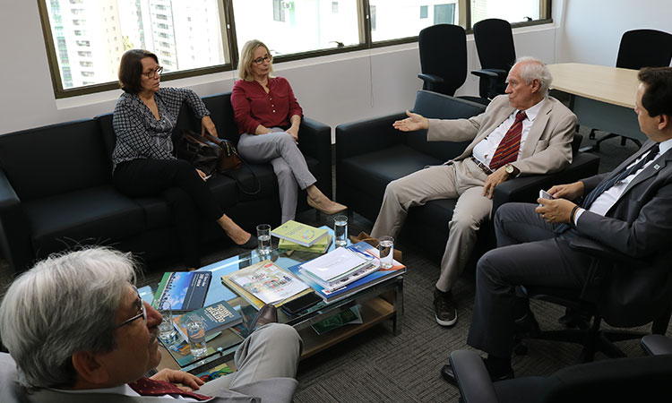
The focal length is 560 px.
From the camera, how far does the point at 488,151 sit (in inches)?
125

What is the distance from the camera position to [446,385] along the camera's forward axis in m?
2.40

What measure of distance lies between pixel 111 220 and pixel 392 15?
11.6 ft

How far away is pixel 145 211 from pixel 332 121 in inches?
93.3

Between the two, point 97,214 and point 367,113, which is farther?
point 367,113

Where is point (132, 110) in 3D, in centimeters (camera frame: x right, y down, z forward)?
(-122, -54, 333)

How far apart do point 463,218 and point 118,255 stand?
6.23ft

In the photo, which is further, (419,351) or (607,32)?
(607,32)

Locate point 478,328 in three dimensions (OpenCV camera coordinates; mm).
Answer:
(606, 538, 2365)

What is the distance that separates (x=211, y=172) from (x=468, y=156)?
1.59m

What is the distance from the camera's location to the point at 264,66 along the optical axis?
3855 mm

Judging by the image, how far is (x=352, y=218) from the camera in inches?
155

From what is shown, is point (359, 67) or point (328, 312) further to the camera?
point (359, 67)

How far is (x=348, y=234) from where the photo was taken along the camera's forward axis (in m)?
3.74

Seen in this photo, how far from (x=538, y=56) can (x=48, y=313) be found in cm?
663

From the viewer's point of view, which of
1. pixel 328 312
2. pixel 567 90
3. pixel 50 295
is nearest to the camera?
pixel 50 295

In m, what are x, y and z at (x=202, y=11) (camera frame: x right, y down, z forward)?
(-1.05, -1.49, 4.38)

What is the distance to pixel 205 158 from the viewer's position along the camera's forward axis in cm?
352

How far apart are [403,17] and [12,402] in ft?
16.9

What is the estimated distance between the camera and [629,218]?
2121mm

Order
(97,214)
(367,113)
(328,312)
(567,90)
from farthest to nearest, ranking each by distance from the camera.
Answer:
(367,113) > (567,90) > (97,214) > (328,312)

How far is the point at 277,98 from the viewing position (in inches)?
156

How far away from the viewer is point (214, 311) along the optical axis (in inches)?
90.4
